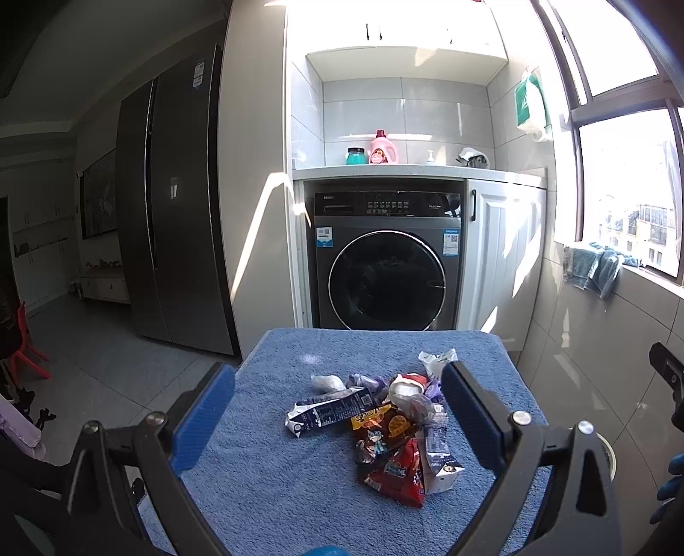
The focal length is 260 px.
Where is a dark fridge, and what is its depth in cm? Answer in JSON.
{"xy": [167, 184], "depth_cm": 108.5}
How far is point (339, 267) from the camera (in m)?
1.058
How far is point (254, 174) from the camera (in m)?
0.945
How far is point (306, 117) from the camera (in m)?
1.130
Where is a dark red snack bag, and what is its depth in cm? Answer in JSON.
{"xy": [397, 477], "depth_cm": 23.1}
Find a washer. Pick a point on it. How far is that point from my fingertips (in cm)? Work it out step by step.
Where the fingertips would meet: at (338, 356), depth ≈ 13.1 cm
Washer: at (388, 249), depth ≈ 99.6 cm
Forward = object depth - fingertip depth = 99.6 - 13.1 = 86.5 cm
Right of the fingertips ≈ 19.3 cm
Down from the fingertips ≈ -18.2 cm
Straight-line distance = sqrt(forward^2 + right^2 + down^2) = sqrt(86.5^2 + 19.3^2 + (-18.2)^2) = 90.5 cm
